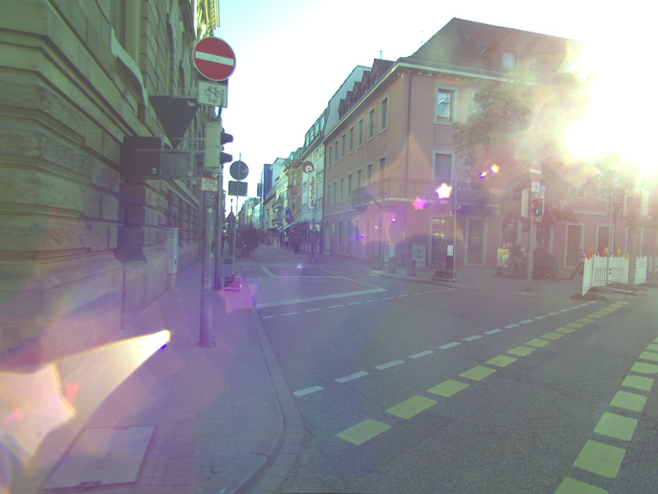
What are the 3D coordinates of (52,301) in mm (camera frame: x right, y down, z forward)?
(-2585, 494, 3784)

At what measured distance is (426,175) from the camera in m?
23.8

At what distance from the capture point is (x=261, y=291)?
12101 millimetres

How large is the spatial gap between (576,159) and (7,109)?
16000 mm

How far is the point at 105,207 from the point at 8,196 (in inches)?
86.7

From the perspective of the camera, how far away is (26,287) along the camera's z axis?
341cm

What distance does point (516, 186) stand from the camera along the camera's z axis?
49.1 ft

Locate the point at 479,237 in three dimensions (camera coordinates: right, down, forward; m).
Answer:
(9.26, -0.56, 24.92)

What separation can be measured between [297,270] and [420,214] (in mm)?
8688

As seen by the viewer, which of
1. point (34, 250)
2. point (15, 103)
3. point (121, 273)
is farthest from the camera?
point (121, 273)

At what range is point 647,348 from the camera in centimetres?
578

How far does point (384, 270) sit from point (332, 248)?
1718cm

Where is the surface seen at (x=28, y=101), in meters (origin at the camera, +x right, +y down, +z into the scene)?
(-2.56, -1.19, 3.45)

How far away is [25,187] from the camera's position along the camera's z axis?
340 centimetres

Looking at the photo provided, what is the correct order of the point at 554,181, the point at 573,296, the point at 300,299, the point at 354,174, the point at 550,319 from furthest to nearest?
the point at 354,174
the point at 554,181
the point at 573,296
the point at 300,299
the point at 550,319

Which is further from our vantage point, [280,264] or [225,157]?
[280,264]

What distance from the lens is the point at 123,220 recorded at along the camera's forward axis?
7849mm

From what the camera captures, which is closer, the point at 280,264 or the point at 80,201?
the point at 80,201

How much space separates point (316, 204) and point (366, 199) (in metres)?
17.1

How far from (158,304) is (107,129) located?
3.85 meters

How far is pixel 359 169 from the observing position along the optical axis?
1170 inches

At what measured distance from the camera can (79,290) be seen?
444 centimetres
